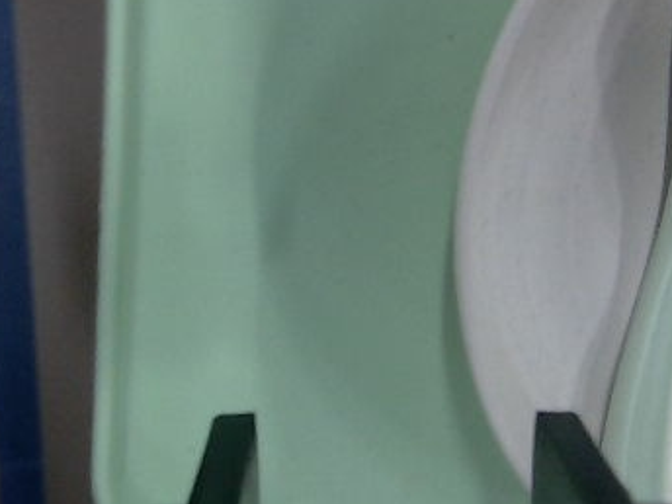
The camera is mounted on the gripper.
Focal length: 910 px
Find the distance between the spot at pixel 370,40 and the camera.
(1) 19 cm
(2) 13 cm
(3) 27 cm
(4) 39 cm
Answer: 1
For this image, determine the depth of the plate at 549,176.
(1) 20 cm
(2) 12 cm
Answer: 1
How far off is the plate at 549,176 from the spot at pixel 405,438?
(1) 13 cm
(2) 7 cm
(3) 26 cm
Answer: 2
